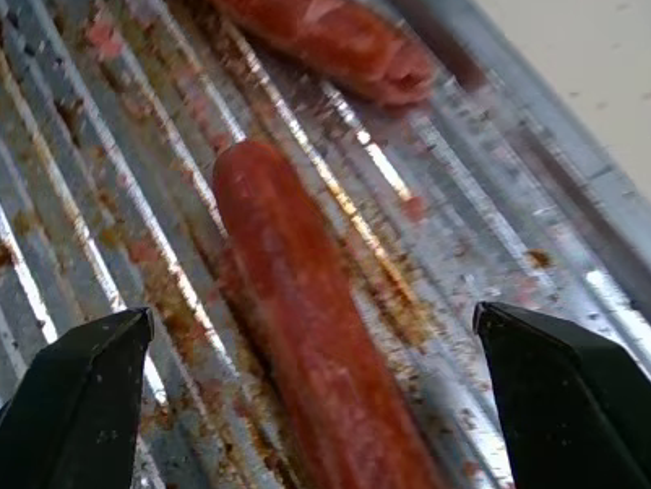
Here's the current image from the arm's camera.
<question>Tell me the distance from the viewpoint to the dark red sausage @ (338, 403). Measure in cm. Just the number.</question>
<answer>9.9</answer>
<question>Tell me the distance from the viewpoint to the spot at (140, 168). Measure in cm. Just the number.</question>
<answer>12.2</answer>
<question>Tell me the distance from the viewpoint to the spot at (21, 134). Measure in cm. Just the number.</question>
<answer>12.0</answer>
